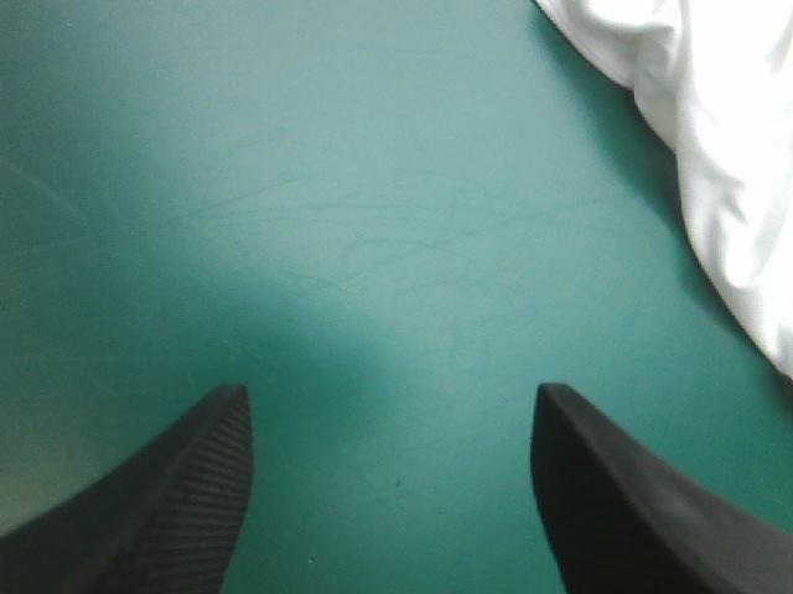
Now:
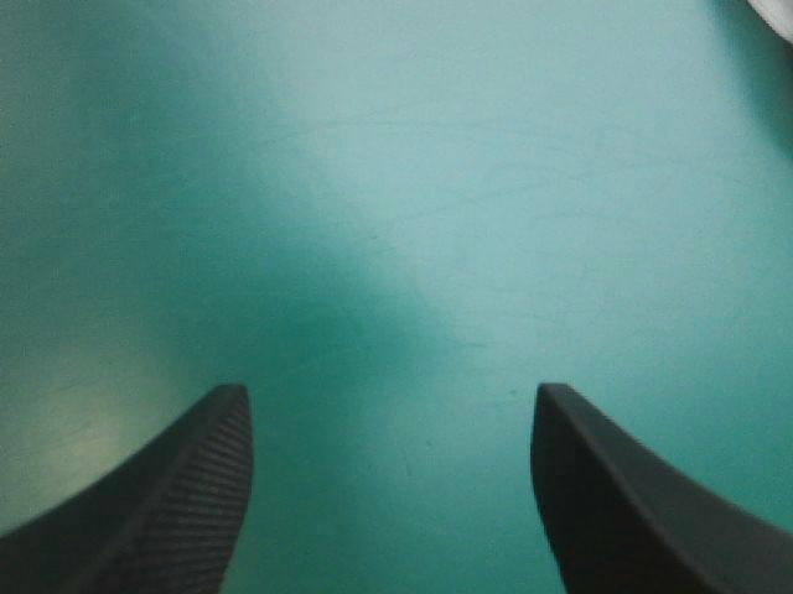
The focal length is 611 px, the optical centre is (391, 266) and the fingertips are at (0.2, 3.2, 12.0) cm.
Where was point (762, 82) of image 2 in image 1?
[612, 131]
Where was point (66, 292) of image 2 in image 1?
out of view
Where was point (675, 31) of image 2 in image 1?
[516, 90]
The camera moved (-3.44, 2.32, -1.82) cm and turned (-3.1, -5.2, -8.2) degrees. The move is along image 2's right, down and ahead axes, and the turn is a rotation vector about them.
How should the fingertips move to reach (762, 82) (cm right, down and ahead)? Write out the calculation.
In image 1: (612, 131)
Lens distortion: small
With the camera's turn undone = (612, 131) rotated by (3.1, 5.2, 8.2) degrees = (701, 129)
Disparity in x = 701 - 762 = -61 px
Pixels from centre = 701 - 391 = 310 px
Depth = (focal length * move right - pixels from centre * move ahead) / disparity = (611 * (-3.44) - 310 * (-1.82)) / (-61) = (-2101.84 - (-564.2)) / (-61) = -1537.64 / (-61) = 25.2 cm
Right of the camera ~ 15.1 cm
Down from the camera ~ -7.5 cm
Offset = (right, down, depth) - fingertips = (15.1, -7.5, 25.2) - (0.2, 3.2, 12.0) = (14.9, -10.7, 13.2) cm
If I closed now, would that point be between the fingertips? no
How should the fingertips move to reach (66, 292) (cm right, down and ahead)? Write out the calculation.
In image 1: out of view, so can't triangulate
Estimated depth ~ 23.5 cm
Right of the camera = (x - centre x) * depth / focal length = (66 - 391) * 23.5 / 611 = -12.5 cm
Down from the camera = (y - centre y) * depth / focal length = (292 - 266) * 23.5 / 611 = 1.0 cm
Offset = (right, down, depth) - fingertips = (-12.5, 1.0, 23.5) - (0.2, 3.2, 12.0) = (-12.7, -2.2, 11.5) cm
If I closed now, would that point be between the fingertips? no
